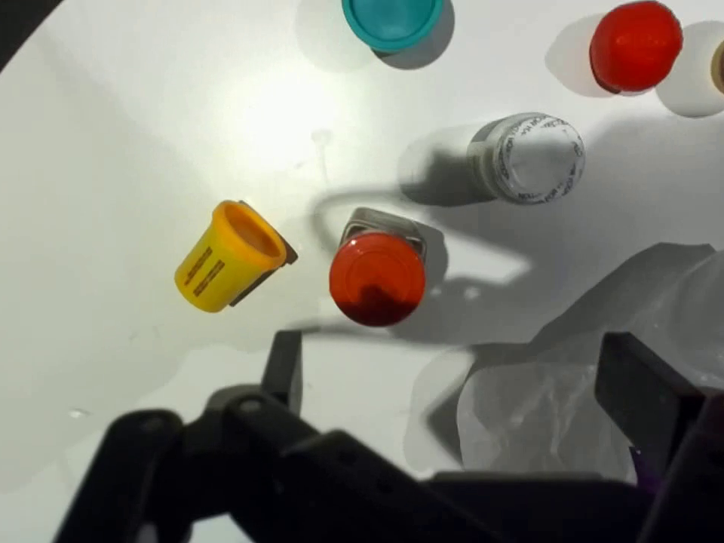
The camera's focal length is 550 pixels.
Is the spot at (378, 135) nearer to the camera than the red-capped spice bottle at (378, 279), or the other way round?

The red-capped spice bottle at (378, 279) is closer to the camera.

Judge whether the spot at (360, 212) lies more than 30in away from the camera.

nope

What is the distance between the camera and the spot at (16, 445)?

Somewhere near 39.4cm.

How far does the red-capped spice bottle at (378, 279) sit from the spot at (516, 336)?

They're about 15.7cm apart.

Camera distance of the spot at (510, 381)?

Estimated at 33.3cm.

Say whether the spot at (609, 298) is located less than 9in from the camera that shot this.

nope

